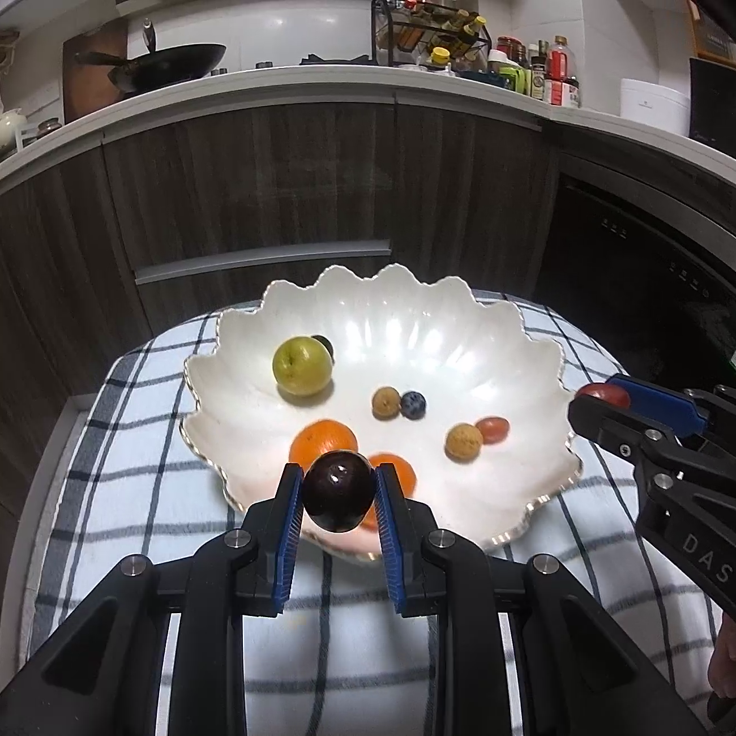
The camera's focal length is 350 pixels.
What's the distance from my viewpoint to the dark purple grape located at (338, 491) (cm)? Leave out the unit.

10.6

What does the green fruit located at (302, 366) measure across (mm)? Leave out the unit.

48

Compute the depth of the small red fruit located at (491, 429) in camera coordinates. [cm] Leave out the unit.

24.2

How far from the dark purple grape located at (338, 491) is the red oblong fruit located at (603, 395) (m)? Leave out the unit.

0.123

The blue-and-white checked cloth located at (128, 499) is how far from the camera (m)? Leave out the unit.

0.216

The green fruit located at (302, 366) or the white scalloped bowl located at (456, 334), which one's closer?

green fruit

